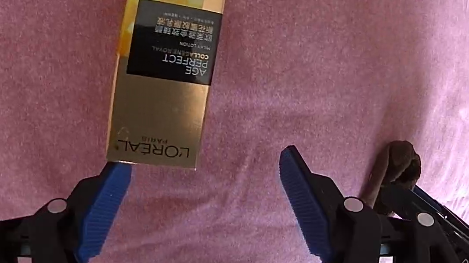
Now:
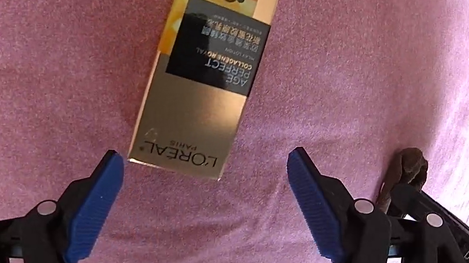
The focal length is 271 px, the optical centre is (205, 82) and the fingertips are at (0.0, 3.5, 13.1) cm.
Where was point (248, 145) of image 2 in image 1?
[214, 112]
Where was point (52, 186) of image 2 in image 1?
[20, 148]
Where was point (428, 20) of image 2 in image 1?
[407, 2]
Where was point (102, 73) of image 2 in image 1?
[72, 36]
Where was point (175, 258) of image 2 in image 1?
[140, 234]
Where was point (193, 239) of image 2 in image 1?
[158, 213]
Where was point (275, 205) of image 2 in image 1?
[245, 180]
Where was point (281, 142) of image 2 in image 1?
[249, 112]
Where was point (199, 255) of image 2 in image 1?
[166, 232]
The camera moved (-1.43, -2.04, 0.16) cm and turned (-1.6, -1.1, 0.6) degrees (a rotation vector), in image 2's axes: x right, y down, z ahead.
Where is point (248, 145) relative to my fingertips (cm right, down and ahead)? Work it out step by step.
In image 1: (214, 112)
Lens distortion: small
Without the rotation = (214, 112) rotated by (1.6, 1.1, -0.6) degrees = (219, 104)
Disparity in y = 104 - 145 = -41 px
Pixels from centre = 104 - 82 = 22 px
Depth = (focal length * move down - pixels from centre * move ahead) / disparity = (271 * (-2.04) - 22 * 0.16) / (-41) = (-552.84 - 3.52) / (-41) = -556.36 / (-41) = 13.6 cm
Right of the camera = (x - centre x) * depth / focal length = (248 - 205) * 13.6 / 271 = 2.2 cm
Down from the camera = (y - centre y) * depth / focal length = (145 - 82) * 13.6 / 271 = 3.2 cm
From the fingertips = (right, down, depth) - fingertips = (2.2, 3.2, 13.6) - (0.0, 3.5, 13.1) = (2.2, -0.3, 0.5) cm
Would closing now pinch that exact spot? maybe
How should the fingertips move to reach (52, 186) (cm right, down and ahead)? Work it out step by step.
In image 1: (20, 148)
Lens distortion: too large to triangulate
Depth ~ 11.1 cm
Right of the camera ~ -7.6 cm
Down from the camera ~ 5.2 cm
From the fingertips = (right, down, depth) - fingertips = (-7.6, 5.2, 11.1) - (0.0, 3.5, 13.1) = (-7.6, 1.7, -2.0) cm
Would closing now pinch that exact spot? no
